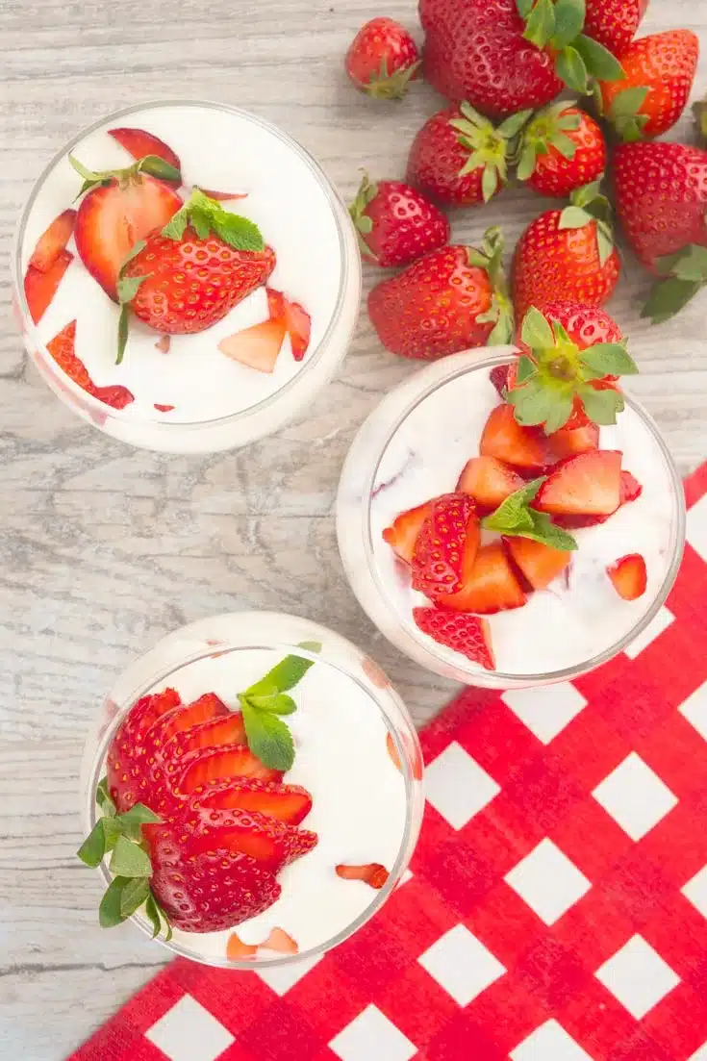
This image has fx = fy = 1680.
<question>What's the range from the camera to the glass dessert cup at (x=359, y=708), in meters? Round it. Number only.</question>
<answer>0.43</answer>
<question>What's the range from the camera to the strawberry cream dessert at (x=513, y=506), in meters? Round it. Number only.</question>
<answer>0.42</answer>
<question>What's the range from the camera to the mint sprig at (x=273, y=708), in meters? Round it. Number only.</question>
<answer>0.42</answer>
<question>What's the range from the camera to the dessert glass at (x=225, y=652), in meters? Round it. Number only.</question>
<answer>0.43</answer>
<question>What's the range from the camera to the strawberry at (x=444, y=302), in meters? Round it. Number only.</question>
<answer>0.47</answer>
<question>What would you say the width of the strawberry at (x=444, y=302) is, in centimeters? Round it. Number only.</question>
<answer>3</answer>
